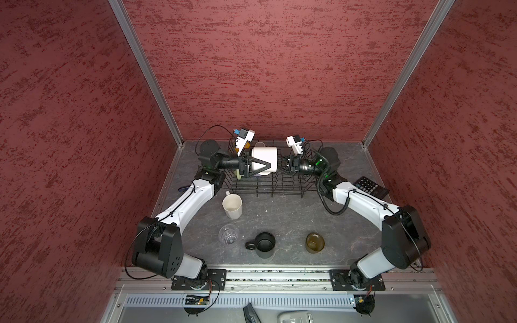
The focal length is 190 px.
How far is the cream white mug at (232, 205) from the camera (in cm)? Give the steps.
Edge pixels: (232, 193), (232, 217)
True span ~ 10.4 cm
Apparent span = 217 - 193 = 24 px
Distance = focal length * true span / apparent span = 190 * 10.4 / 24 = 82.3 cm
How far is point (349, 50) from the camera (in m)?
0.85
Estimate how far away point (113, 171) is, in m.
0.72
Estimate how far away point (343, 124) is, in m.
1.18
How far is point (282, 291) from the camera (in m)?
0.73
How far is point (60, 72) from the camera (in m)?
0.54
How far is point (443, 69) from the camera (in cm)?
74.4
